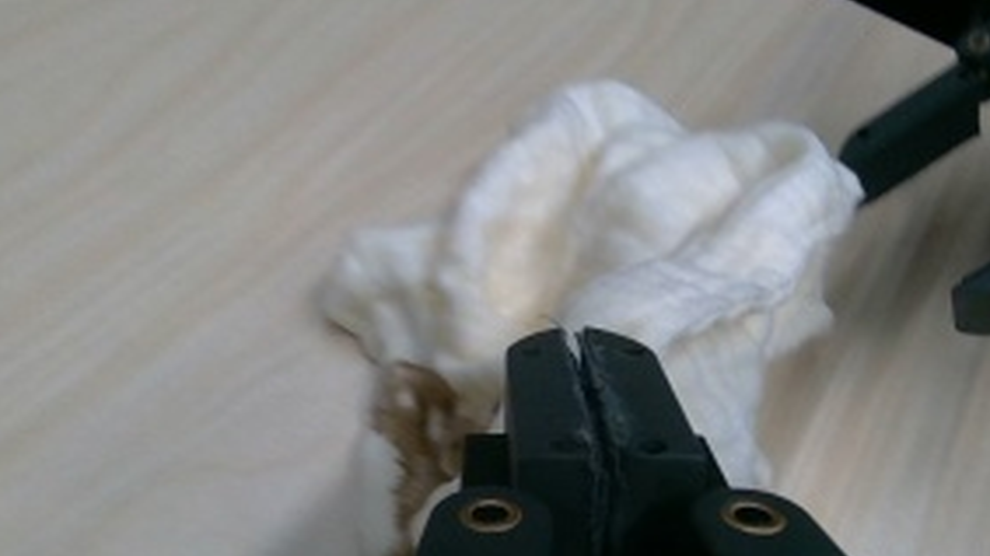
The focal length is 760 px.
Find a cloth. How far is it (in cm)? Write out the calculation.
Location: (638, 229)
Endpoints: (376, 361), (830, 246)
Apparent size = √((830 - 376)² + (361 - 246)²) = 468 px
Real size ≈ 11.0 cm
Depth = focal length × real size / apparent size = 760 × 11.0 / 468 = 17.9 cm
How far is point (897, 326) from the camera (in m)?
0.23
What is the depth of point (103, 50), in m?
0.24
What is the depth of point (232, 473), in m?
0.17
